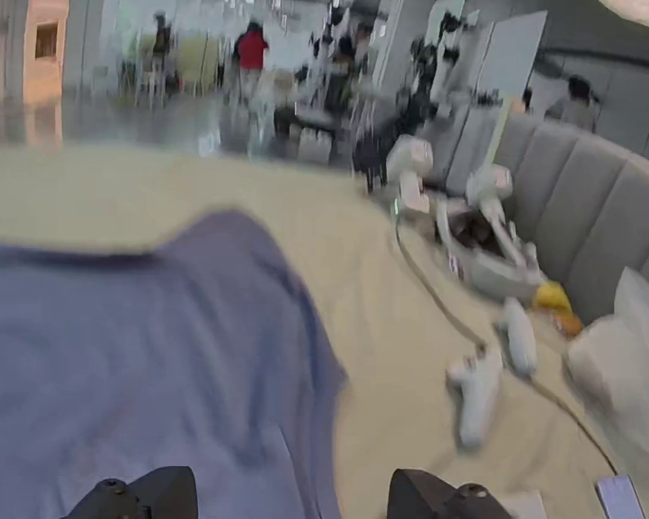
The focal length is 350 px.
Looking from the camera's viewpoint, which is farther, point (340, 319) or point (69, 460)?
point (340, 319)

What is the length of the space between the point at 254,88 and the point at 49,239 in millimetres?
6065

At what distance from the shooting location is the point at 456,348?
45.3 cm

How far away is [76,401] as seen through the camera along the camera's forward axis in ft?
0.81

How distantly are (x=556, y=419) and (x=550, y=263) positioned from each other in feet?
1.55

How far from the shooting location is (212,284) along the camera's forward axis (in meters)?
0.44

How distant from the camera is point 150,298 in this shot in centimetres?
39.2

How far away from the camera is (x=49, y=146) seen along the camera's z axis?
0.87m

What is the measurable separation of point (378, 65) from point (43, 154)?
18.191ft

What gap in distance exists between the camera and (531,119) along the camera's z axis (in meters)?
0.88

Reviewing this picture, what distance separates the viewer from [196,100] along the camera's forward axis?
542.0 centimetres

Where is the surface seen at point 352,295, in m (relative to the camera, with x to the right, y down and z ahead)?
(0.040, 0.050, 0.502)

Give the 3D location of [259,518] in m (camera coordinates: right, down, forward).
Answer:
(-0.046, 0.189, 0.209)

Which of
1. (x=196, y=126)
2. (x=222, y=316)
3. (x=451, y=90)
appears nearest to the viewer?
(x=222, y=316)

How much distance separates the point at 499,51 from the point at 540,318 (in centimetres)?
301.1

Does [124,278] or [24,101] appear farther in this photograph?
[24,101]

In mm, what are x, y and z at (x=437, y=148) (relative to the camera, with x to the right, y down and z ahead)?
(1266, -1270, 3790)

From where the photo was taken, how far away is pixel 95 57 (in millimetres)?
4936

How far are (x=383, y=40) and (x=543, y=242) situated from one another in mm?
5524

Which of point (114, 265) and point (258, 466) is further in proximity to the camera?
point (114, 265)

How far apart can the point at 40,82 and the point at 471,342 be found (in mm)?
7951

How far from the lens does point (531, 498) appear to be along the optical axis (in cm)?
26.0

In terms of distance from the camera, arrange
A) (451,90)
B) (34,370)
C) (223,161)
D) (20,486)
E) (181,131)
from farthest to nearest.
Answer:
(181,131) → (451,90) → (223,161) → (34,370) → (20,486)
